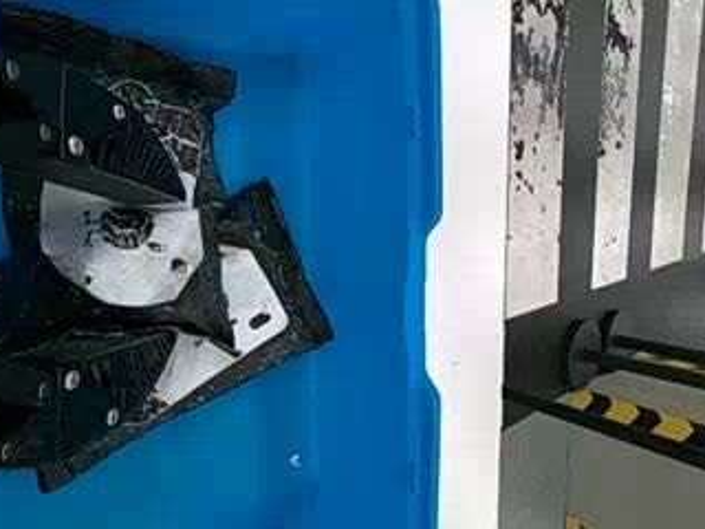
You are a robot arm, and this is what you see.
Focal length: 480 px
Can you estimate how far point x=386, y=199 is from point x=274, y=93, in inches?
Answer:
3.4 in
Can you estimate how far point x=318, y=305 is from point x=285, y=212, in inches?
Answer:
2.1 in
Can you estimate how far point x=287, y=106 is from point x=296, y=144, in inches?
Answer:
0.8 in
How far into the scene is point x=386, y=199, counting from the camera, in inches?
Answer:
9.2 in
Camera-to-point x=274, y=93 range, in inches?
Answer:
10.0 in
